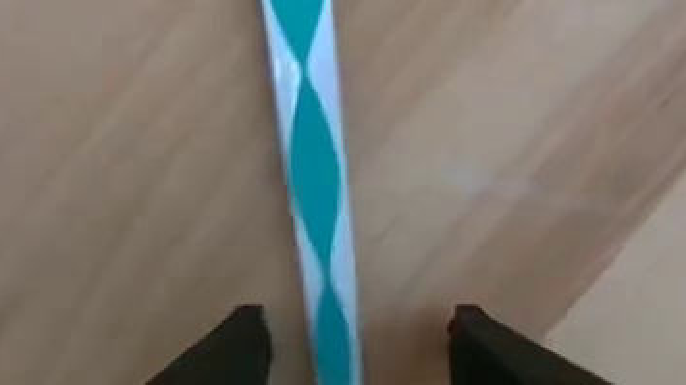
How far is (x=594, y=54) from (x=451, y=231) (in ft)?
0.13

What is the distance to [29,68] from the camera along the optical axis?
95 millimetres

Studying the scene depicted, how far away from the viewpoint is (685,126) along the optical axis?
115mm

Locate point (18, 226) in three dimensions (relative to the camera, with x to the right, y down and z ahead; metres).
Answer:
(-0.050, 0.005, 0.092)

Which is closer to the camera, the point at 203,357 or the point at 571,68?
the point at 203,357

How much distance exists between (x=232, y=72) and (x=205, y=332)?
0.04 m

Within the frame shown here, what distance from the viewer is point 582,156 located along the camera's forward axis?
0.11 m

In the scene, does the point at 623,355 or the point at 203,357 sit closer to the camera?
the point at 203,357

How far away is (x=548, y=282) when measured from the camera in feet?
0.35

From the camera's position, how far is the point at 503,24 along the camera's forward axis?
0.364 ft

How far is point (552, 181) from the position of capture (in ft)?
0.36

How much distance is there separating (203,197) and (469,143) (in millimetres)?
45

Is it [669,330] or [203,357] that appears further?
[669,330]

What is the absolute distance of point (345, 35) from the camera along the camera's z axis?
0.11 m

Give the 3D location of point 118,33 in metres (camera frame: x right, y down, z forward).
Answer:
(-0.036, -0.025, 0.098)

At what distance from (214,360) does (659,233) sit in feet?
0.26

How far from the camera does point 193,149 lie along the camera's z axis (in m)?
0.10

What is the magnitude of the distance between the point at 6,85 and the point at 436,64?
0.07 metres

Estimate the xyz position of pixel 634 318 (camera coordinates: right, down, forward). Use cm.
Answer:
(4.9, 2.2, 10.9)

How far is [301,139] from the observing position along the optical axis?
10.1 centimetres

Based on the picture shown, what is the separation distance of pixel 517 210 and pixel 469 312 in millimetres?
19
